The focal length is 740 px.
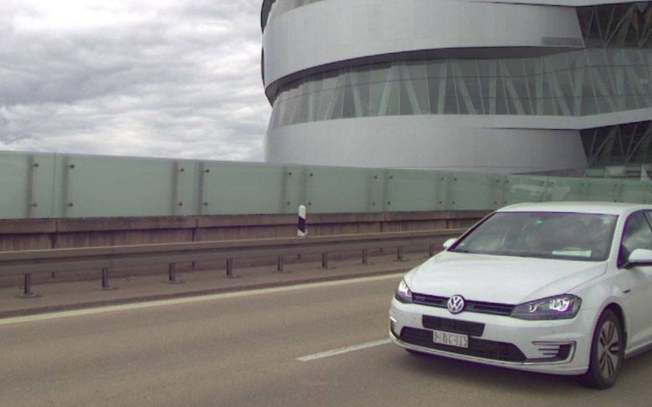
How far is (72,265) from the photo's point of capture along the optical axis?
996cm

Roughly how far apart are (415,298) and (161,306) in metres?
3.85

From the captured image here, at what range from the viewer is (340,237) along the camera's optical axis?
48.6ft

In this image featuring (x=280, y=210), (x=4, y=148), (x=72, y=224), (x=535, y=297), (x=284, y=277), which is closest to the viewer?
(x=535, y=297)

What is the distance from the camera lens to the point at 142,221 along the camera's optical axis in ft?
40.7

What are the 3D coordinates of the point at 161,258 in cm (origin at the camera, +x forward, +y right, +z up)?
(1125, -252, -82)

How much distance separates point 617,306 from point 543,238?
1960mm

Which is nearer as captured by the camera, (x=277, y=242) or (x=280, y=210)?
(x=277, y=242)

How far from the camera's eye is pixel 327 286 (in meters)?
12.0

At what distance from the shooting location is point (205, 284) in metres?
11.2

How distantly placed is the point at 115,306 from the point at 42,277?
8.00ft

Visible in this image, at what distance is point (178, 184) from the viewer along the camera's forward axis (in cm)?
1325

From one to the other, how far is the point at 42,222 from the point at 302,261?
591 centimetres

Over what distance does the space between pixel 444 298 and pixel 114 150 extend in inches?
279

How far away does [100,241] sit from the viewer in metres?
11.9

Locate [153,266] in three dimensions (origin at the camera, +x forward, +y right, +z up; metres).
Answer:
(12.79, -3.01, -1.09)

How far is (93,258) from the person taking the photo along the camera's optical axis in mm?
10217

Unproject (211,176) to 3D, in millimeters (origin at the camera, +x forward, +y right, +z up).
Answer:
(13777, -2142, 481)

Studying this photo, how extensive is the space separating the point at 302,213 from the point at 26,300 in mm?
6151

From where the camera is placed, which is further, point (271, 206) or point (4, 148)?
point (271, 206)

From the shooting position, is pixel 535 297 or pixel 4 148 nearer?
pixel 535 297

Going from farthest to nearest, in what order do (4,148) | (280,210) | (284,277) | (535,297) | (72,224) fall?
1. (280,210)
2. (284,277)
3. (72,224)
4. (4,148)
5. (535,297)

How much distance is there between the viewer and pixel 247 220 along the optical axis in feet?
47.5
